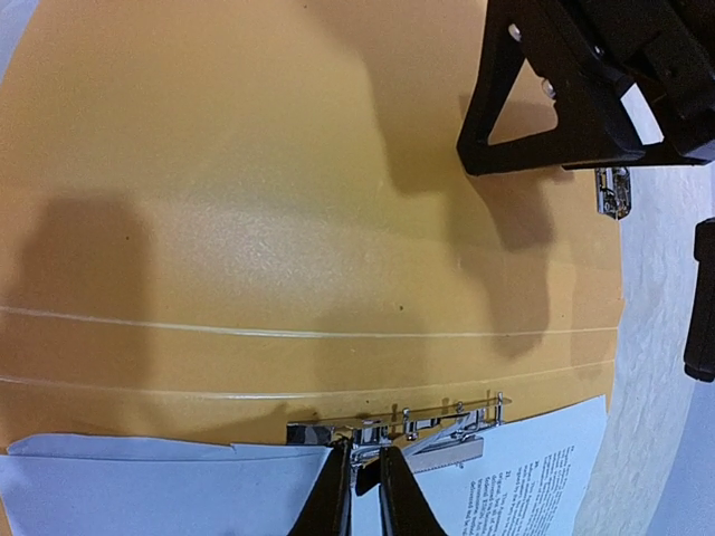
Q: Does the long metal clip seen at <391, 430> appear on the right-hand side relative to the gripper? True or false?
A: true
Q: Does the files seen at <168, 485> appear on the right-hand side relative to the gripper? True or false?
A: false
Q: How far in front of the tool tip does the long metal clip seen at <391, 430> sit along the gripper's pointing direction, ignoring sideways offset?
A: 1.0 inches
